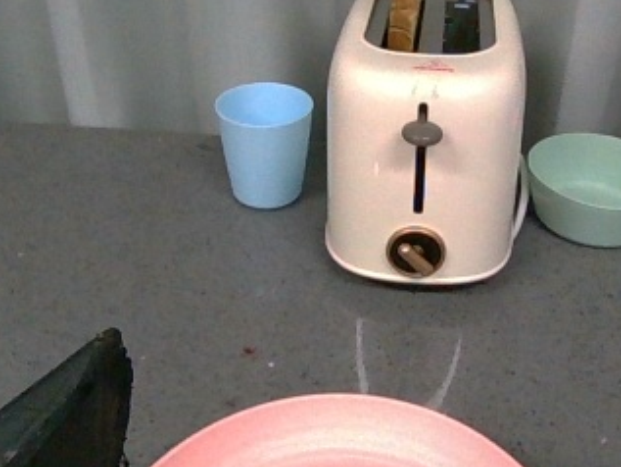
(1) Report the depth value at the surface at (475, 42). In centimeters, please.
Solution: 52.5 cm
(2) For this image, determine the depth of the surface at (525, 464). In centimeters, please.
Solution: 43.1 cm
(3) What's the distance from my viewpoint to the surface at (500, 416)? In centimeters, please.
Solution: 46.0 cm
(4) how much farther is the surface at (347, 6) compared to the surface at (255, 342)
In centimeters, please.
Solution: 17.5 cm
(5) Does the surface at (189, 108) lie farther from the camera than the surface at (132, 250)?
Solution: Yes
